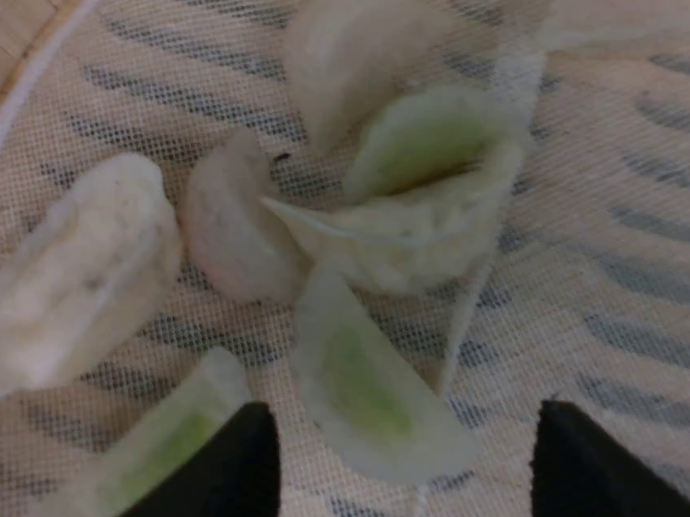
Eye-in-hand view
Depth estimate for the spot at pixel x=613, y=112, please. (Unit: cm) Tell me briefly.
In camera coordinates, the spot at pixel x=613, y=112 has a depth of 17.4 cm.

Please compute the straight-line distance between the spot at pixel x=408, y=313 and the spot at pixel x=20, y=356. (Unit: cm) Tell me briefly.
Going straight from the spot at pixel x=408, y=313 to the spot at pixel x=20, y=356 covers 8.3 cm.

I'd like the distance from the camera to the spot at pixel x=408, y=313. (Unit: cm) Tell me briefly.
From where the picture was taken, the spot at pixel x=408, y=313 is about 16.5 cm away.

